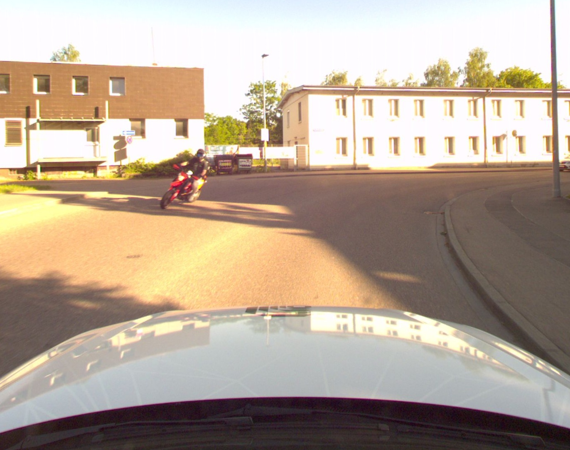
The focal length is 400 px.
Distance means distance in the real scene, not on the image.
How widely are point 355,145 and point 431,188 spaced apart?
1380 centimetres

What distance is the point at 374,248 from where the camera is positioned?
6.94 metres

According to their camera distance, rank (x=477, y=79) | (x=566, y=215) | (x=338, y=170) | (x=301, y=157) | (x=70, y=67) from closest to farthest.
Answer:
(x=566, y=215) < (x=70, y=67) < (x=338, y=170) < (x=301, y=157) < (x=477, y=79)

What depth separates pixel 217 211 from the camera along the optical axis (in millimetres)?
10769

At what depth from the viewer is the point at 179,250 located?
6451 millimetres

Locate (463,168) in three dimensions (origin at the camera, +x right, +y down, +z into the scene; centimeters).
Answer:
(1473, -466, 3339)

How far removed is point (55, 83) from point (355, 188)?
20.7 metres

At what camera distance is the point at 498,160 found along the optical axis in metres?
33.9

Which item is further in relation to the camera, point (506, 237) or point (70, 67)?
point (70, 67)

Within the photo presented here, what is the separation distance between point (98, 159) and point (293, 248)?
22.8 metres

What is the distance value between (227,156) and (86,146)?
9430 mm

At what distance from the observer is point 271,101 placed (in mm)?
66909

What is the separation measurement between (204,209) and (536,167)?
110 feet

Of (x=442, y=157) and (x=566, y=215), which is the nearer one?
(x=566, y=215)

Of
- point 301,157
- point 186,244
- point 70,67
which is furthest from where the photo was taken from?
point 301,157

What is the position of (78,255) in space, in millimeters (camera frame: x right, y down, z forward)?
(-3092, 434, 6093)

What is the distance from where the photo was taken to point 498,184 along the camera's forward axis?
20.2 meters

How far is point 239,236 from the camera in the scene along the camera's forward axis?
7703mm

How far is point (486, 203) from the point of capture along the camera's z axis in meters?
12.1

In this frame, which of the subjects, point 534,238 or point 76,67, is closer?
point 534,238

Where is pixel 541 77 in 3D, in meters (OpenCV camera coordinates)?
(43.80, -24.74, 66.75)

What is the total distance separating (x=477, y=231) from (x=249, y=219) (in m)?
4.77

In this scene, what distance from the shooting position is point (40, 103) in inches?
969
